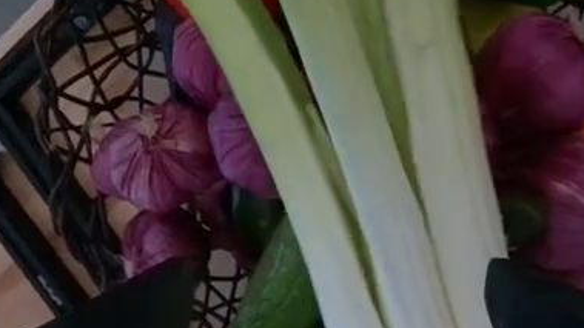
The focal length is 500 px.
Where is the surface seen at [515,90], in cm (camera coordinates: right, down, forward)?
(7.6, -2.5, 17.0)

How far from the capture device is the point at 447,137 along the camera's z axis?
5.22 inches

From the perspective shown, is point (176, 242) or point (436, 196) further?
point (176, 242)

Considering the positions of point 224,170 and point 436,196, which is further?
point 224,170

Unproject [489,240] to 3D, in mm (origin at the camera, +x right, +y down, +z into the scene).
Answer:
(54, 21, 133)

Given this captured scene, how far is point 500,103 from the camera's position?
174 millimetres

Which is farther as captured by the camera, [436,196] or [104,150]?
[104,150]

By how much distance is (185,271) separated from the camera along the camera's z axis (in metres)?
0.100

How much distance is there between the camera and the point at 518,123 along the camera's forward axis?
6.79 inches

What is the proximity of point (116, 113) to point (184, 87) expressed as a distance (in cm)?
15.7

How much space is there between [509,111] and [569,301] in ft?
0.341

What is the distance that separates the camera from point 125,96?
348 millimetres

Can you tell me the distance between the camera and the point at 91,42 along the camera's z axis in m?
0.342

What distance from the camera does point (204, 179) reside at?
21.9cm

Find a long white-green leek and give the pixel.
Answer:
[385,148]

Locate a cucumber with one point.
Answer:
[278,294]

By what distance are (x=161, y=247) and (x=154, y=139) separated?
51 mm

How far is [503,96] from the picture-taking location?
0.566 ft

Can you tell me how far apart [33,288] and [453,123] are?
0.371 metres
